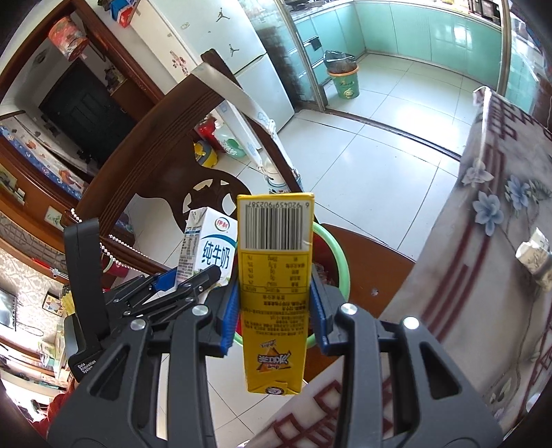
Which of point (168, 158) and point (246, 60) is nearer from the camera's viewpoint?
point (168, 158)

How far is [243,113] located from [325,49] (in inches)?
71.62

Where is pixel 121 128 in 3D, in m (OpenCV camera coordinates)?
(-2.205, -1.263, 2.261)

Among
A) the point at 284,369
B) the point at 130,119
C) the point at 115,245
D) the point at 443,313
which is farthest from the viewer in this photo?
the point at 130,119

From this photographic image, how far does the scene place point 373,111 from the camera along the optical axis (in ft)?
4.361

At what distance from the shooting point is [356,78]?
1347 millimetres

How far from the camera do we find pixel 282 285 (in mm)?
99

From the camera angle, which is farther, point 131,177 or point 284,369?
point 131,177

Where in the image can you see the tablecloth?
(500,241)

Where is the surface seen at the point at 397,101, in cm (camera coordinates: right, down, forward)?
(96.3, -89.7, 128.6)

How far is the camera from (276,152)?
0.441 m

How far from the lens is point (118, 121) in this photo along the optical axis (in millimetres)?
2188

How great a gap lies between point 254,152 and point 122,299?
1.409ft

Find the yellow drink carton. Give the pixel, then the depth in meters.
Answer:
[274,293], 0.100 meters

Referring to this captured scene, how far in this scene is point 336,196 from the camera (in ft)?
3.723

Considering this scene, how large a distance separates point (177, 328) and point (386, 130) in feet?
4.974

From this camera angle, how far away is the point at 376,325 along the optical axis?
7.0 cm

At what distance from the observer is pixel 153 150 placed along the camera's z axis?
30.8cm

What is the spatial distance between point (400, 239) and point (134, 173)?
103.3 centimetres
